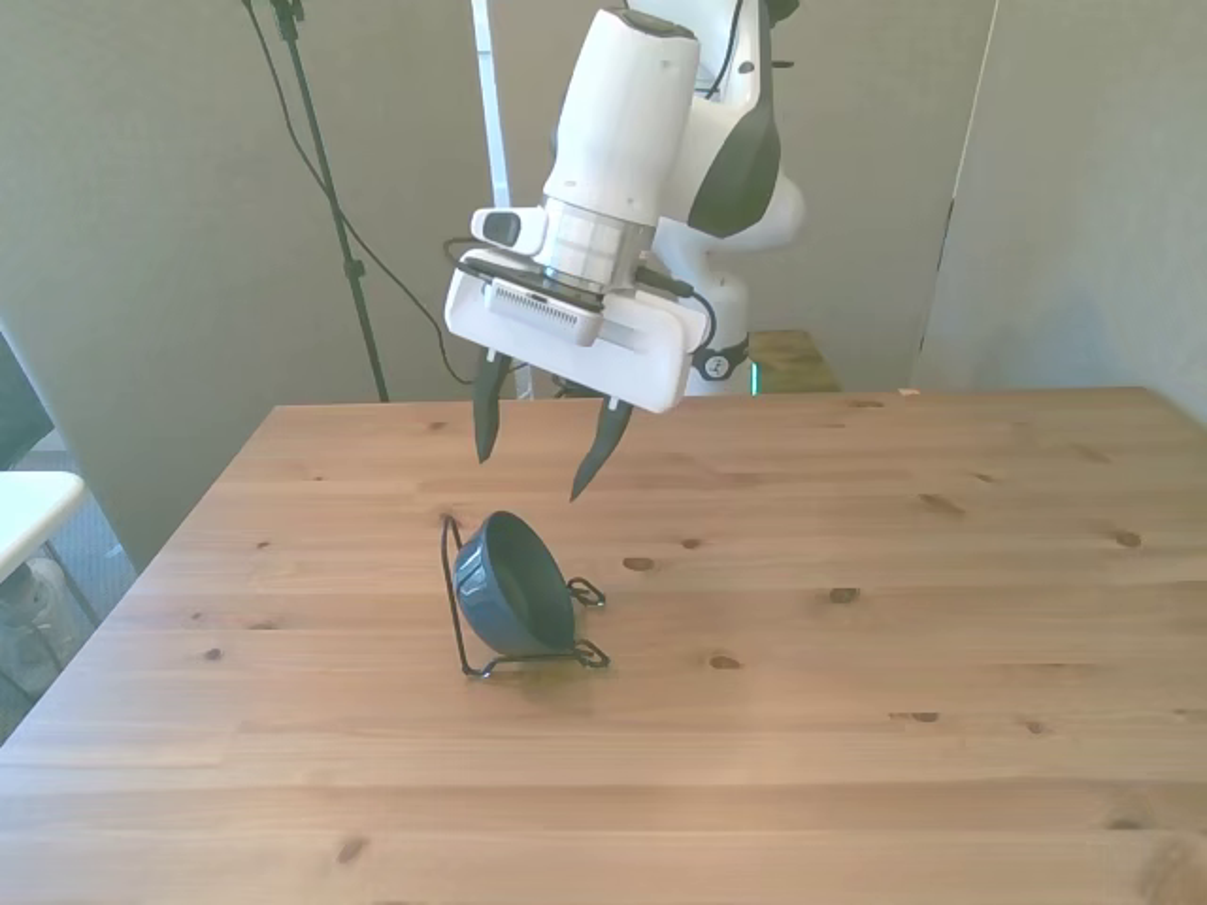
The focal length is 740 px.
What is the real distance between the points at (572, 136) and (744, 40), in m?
0.248
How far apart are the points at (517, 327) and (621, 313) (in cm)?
8.6
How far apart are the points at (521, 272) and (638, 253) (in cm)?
8.8
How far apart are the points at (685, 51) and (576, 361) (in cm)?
22.1
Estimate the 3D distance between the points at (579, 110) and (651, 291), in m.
0.131
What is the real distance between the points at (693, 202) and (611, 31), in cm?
14.4
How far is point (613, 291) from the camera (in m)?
0.540
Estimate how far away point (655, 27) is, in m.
0.477
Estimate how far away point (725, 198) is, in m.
0.572
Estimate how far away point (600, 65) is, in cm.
47.9
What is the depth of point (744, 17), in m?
0.646
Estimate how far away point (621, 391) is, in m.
0.553
